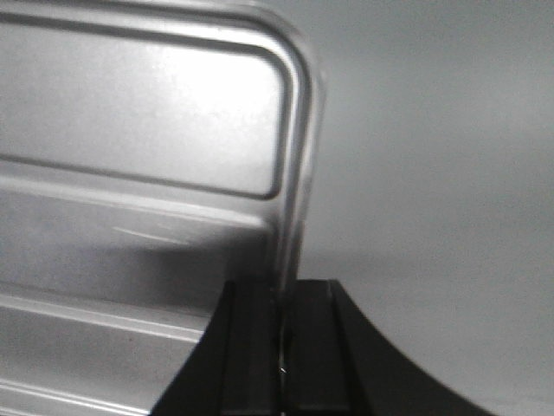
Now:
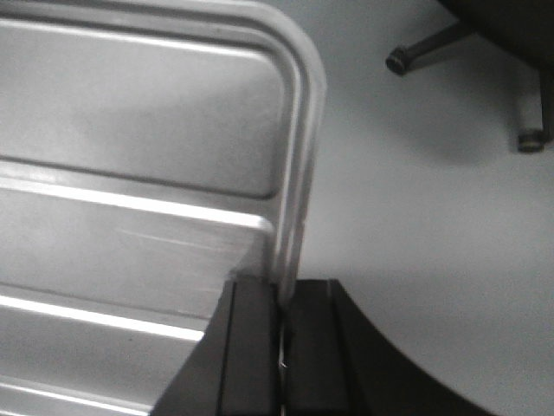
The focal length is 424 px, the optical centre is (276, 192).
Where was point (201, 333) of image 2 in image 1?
[200, 333]
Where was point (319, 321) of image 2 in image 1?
[319, 321]
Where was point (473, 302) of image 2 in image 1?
[475, 305]
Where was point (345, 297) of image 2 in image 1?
on the gripper
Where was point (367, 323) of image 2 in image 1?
on the gripper
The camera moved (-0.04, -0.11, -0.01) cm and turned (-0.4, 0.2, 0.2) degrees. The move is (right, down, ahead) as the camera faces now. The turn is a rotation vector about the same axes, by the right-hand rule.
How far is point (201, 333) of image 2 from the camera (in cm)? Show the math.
Match in image 1: (200, 333)
Lens distortion: small
Without the rotation = (200, 333) rotated by (0.4, -0.2, -0.2) degrees = (199, 330)
Shift in y = 330 - 333 = -3 px, too small to triangulate
Estimated depth: about 14.8 cm
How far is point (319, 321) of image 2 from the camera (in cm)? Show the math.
Match in image 1: (319, 321)
Lens distortion: small
Without the rotation = (319, 321) rotated by (0.4, -0.2, -0.2) degrees = (318, 318)
Shift in y = 318 - 321 = -3 px, too small to triangulate
Estimated depth: about 9.6 cm
